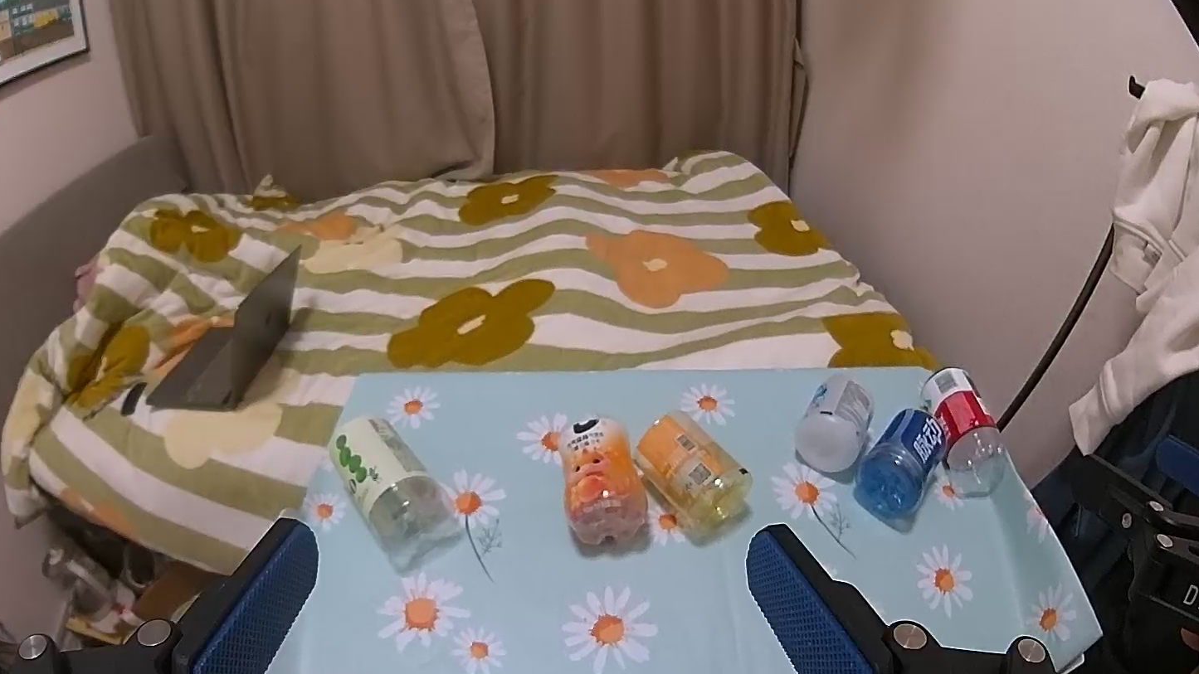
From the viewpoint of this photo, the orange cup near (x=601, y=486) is 34 centimeters away.
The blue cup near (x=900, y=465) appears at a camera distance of 33 centimeters.
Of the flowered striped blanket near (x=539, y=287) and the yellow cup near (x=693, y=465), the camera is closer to the yellow cup.
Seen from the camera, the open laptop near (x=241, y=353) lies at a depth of 75 centimeters.
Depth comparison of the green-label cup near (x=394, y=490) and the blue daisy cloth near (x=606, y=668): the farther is the green-label cup.
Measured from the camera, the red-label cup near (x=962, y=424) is 35 centimeters away.
